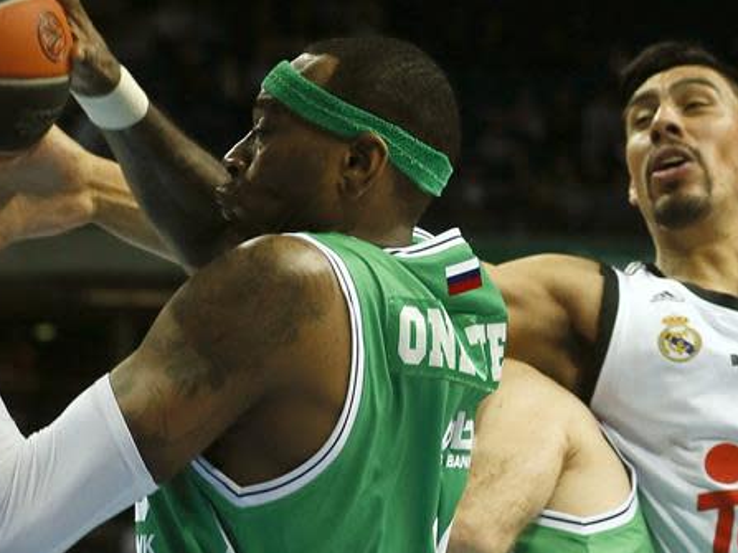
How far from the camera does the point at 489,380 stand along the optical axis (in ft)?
18.4

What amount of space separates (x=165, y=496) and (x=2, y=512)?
44 centimetres

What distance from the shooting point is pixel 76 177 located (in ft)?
23.3

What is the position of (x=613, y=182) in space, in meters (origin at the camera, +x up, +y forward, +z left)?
(0.81, 32.21, -2.10)

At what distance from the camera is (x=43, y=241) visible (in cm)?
3161

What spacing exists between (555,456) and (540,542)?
17 centimetres

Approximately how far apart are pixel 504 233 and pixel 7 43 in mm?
25156

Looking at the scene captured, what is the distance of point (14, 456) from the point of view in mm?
4709

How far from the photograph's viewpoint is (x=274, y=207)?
5451 millimetres

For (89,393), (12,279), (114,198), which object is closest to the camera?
(89,393)

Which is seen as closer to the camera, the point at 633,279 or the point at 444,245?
the point at 444,245

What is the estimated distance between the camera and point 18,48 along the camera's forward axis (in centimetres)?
535

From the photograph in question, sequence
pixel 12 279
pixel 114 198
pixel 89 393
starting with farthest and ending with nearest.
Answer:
1. pixel 12 279
2. pixel 114 198
3. pixel 89 393

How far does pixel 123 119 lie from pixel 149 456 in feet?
5.34

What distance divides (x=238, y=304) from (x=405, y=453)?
48cm

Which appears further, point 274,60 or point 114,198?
point 274,60

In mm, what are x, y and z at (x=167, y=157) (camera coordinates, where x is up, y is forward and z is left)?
(205, 6478, 347)

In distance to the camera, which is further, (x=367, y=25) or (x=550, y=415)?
(x=367, y=25)

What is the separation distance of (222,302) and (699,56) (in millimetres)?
3717

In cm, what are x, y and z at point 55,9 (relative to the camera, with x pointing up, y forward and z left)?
(39, 555, 46)

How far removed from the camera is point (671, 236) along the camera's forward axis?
838 centimetres

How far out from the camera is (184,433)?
480 cm

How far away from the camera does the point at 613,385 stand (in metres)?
7.82
